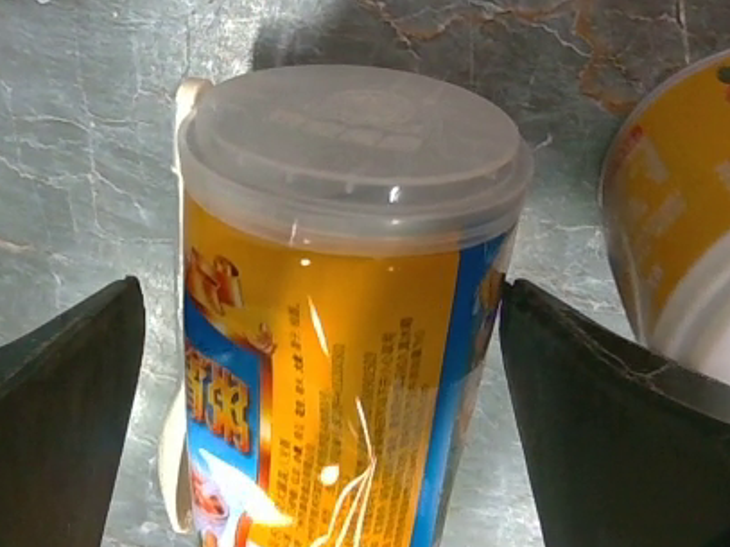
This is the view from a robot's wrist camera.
Depth to the spot at [632, 33], please. I need it in centimetres. 14.7 centimetres.
which one closer to camera, the spot at [546, 506] or the spot at [533, 126]? The spot at [546, 506].
What is the depth value of the spot at [709, 15], in centimetres? 14.3 centimetres.
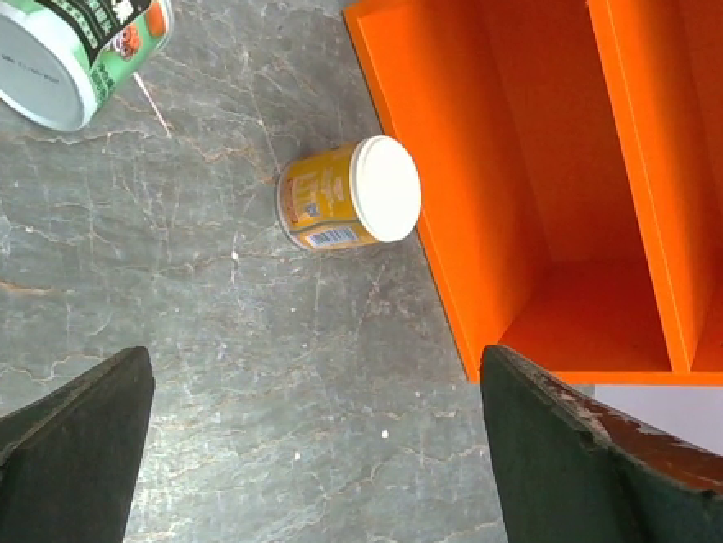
Depth to the spot at [415, 66], please. I need it in centimetres. 55.7 centimetres.
which one closer to camera, the spot at [404, 432] or the spot at [113, 222]? The spot at [113, 222].
What is the depth value of the spot at [591, 410], in centimetres? 10.4 centimetres.
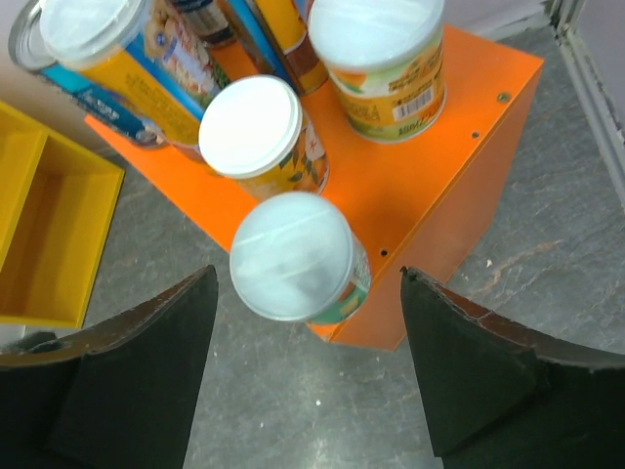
Depth to the spot at [347, 173], please. I need it in centimetres. 27.6 centimetres.
which one closer to camera, the spot at [431, 218] or the spot at [246, 164]? The spot at [246, 164].
What is the depth value of the spot at [142, 234], in centimetres? 77.5 centimetres.
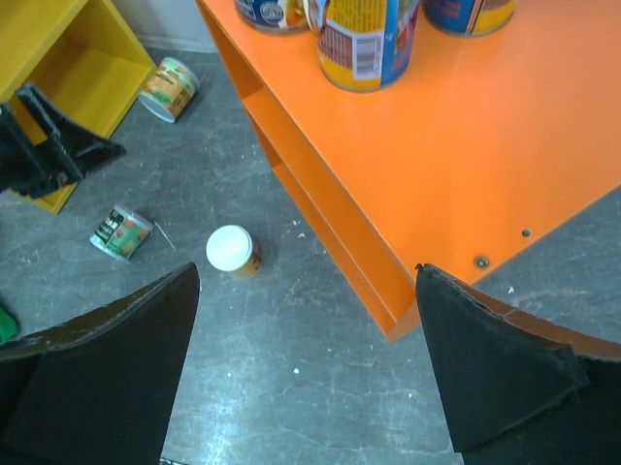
Depth to the spot at [480, 446], please. I need it in centimetres. 9.5 centimetres.
which one closer to camera, the spot at [548, 310] or the spot at [586, 46]? The spot at [586, 46].
What is the depth value of the spot at [95, 272], in centimetres? 62.5 centimetres.
